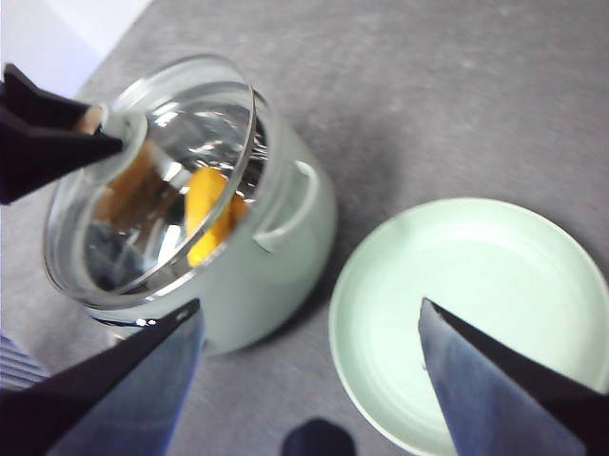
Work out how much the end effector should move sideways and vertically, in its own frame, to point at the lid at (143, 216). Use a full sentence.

In the tool frame, pointing the fingers straight at the lid at (143, 216) calls for a shift of 0.179 m left and 0.083 m down.

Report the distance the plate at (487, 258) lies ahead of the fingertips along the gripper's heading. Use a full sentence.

The plate at (487, 258) lies ahead of the gripper tips, along the gripper axis, by 0.201 m.

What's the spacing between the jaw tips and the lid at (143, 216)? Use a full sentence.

The gap from the gripper tips to the lid at (143, 216) is around 0.372 m.

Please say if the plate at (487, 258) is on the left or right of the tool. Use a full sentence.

The lateral correction needed for the plate at (487, 258) is to the right.

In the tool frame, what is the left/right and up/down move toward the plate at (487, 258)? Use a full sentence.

To line the gripper up with the plate at (487, 258) in its own frame, it should move 0.143 m right and 0.079 m down.

